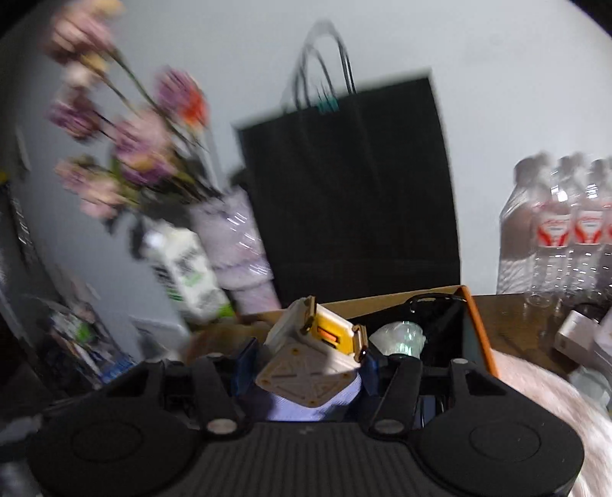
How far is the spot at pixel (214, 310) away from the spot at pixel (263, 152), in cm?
about 28.9 cm

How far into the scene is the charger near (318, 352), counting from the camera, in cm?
about 11.1 cm

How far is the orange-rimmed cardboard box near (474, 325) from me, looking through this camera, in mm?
about 226 mm

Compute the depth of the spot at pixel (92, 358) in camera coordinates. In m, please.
about 1.307 m

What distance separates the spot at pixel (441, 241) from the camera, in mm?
about 277 mm

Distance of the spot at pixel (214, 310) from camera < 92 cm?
yes

